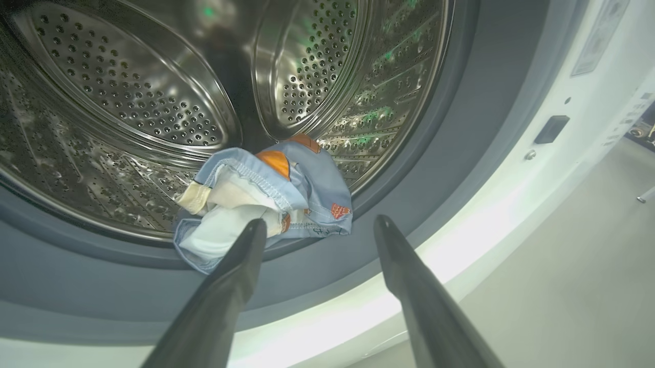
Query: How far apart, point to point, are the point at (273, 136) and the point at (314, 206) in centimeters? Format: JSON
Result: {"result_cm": 27.6}
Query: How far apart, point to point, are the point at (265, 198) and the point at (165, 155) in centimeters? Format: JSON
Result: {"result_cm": 31.2}
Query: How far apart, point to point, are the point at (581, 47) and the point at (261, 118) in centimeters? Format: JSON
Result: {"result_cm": 38.5}
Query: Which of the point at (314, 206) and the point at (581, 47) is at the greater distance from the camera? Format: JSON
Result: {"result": "point at (314, 206)"}
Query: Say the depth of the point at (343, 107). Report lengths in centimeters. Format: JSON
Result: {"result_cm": 41.7}
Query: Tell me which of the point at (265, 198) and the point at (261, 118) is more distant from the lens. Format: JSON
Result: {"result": "point at (261, 118)"}
